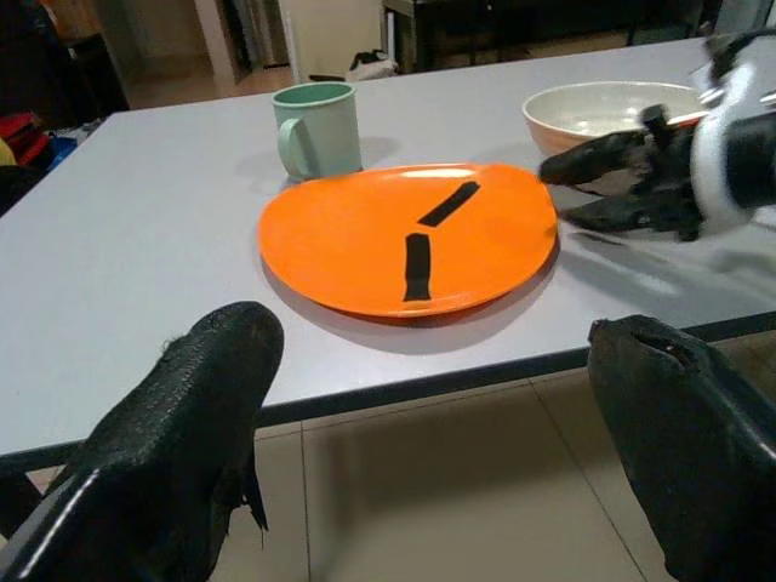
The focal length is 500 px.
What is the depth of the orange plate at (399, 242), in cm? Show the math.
Actual size ≈ 21.2 cm
Opposite edges: (263, 258), (556, 225)
Apparent size = √((556 − 263)² + (258 − 225)²) = 295 px
Depth = focal length × actual size ÷ apparent size = 500 × 21.2 ÷ 295 = 35.9 cm
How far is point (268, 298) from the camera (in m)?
0.33
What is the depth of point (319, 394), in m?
0.26
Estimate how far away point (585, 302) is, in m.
0.29
